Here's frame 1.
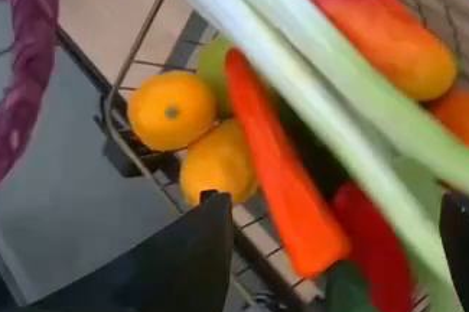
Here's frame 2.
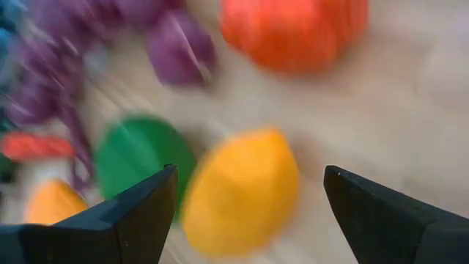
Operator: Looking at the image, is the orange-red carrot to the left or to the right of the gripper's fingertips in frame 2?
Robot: left
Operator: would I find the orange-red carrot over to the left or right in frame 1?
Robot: right
